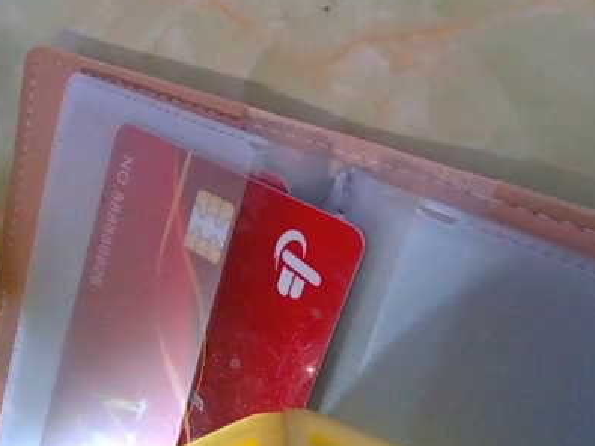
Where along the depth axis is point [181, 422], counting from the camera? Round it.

11 cm.

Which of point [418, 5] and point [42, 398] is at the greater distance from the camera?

Point [42, 398].

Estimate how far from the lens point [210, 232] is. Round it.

11 cm.

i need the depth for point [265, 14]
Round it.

11 cm.

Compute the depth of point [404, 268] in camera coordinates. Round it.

9 cm.

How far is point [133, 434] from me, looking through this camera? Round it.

12 cm.

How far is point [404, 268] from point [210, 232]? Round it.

4 cm.

